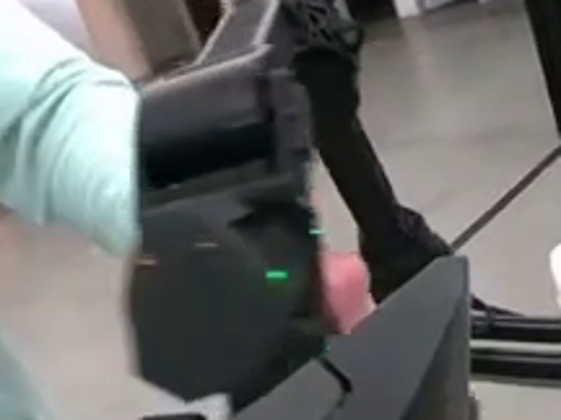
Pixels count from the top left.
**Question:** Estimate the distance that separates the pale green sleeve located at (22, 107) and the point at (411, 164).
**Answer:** 11.8 feet

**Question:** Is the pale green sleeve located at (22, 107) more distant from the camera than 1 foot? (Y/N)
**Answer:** Y

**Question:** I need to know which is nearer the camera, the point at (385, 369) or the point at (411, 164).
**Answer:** the point at (385, 369)

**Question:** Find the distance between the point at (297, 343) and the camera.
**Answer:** 1.1 feet

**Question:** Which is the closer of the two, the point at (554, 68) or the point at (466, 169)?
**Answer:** the point at (554, 68)

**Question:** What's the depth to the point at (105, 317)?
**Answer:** 12.0 feet

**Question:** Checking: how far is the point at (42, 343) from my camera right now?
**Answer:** 11.9 feet

